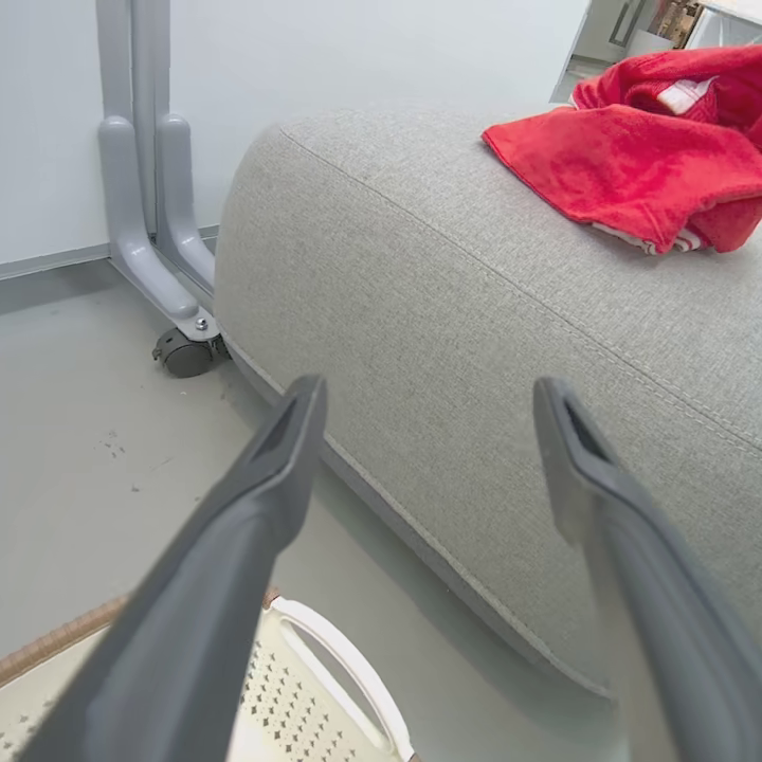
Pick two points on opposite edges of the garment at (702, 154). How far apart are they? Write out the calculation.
Actual size ≈ 15.0 cm
Endpoints: (652, 54), (746, 241)
Size in the image = √((746 − 652)² + (241 − 54)²) = 209 px
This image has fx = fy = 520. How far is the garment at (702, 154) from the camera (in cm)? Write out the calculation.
Distance from the camera = focal length × actual size ÷ size in the image = 520 × 15.0 ÷ 209 = 37.3 cm
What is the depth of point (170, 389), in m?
0.60
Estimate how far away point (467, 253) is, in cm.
34.7
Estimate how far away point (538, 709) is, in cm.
45.2
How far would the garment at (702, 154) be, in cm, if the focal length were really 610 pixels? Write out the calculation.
Distance from the camera = focal length × actual size ÷ size in the image = 610 × 15.0 ÷ 209 = 43.8 cm
